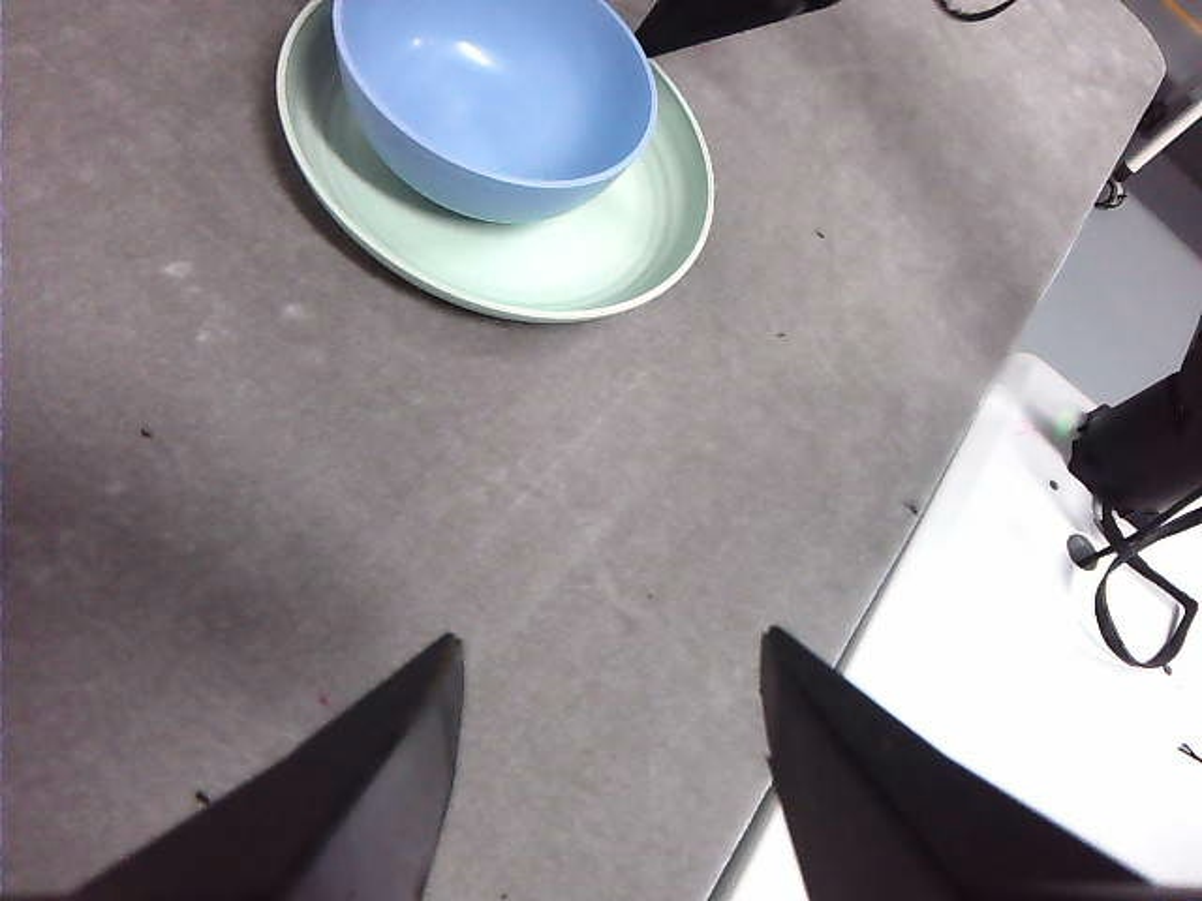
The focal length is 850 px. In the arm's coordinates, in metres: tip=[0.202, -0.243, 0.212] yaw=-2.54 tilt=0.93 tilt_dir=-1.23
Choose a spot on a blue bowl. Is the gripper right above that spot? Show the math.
Blue bowl: pixel (508, 107)
Going straight down, the gripper lands at: (431, 823)
Error right in the picture: about 0.002 m
Error up in the picture: about 0.320 m
Picture right, in the arm's axes = (cos(yaw), sin(yaw)) = (cos(-2.54), sin(-2.54)) = (-0.824, -0.566)
Picture up, in the arm's axes = (-sin(yaw), cos(yaw)) = (0.566, -0.824)
Move = error right * picture right + error up * picture up = 0.002 * (-0.824, -0.566) + 0.320 * (0.566, -0.824) = (0.179, -0.265) m
Goal = tip + move = (0.202, -0.243) + (0.179, -0.265) = (0.381, -0.508) m
Length of the move = sqrt(0.179^2 + (-0.265)^2) = 0.320 m
Lined up (within 0.02 m)? 0.320 >= 0.02, so no
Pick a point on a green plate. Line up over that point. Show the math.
Green plate: pixel (594, 261)
Going straight down, the gripper lands at: (431, 823)
Error right in the picture: about 0.050 m
Error up in the picture: about 0.245 m
Picture right, in the arm's axes = (cos(yaw), sin(yaw)) = (cos(-2.54), sin(-2.54)) = (-0.824, -0.566)
Picture up, in the arm's axes = (-sin(yaw), cos(yaw)) = (0.566, -0.824)
Move = error right * picture right + error up * picture up = 0.050 * (-0.824, -0.566) + 0.245 * (0.566, -0.824) = (0.097, -0.230) m
Goal = tip + move = (0.202, -0.243) + (0.097, -0.230) = (0.299, -0.473) m
Length of the move = sqrt(0.097^2 + (-0.230)^2) = 0.250 m
Lined up already (within 0.02 m)? 0.250 >= 0.02, so no
